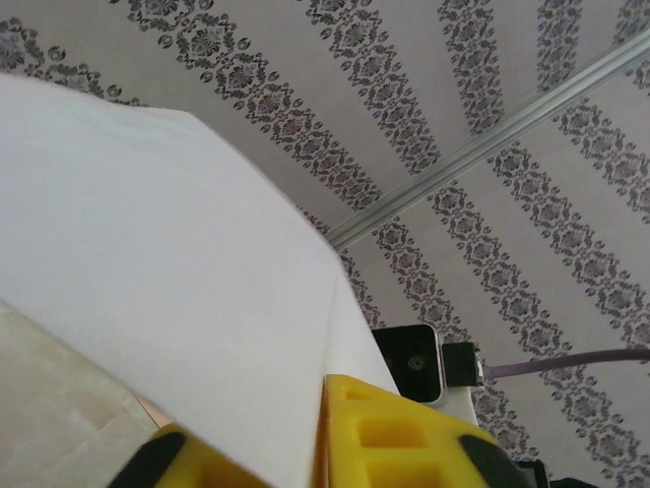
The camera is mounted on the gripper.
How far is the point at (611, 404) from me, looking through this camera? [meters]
about 0.612 meters
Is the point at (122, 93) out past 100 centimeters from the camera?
no
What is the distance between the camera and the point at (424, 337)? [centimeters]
about 21.8 centimeters
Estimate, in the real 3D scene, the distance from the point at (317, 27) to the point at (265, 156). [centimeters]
about 19.8 centimeters
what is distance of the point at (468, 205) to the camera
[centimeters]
about 78.5 centimeters
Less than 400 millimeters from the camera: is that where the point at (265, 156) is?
no
